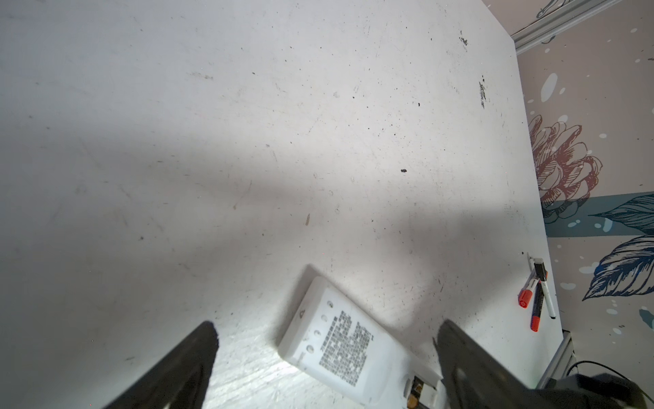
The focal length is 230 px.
camera range to pixel (409, 130): 26.2 cm.
camera depth of pixel (481, 314): 30.7 cm.
camera-nearest of pixel (381, 109) and pixel (161, 334): Pixel (161, 334).
farther from camera (pixel (232, 61) vs pixel (413, 172)): Pixel (413, 172).
pixel (83, 316) distance from viewpoint: 9.7 cm.
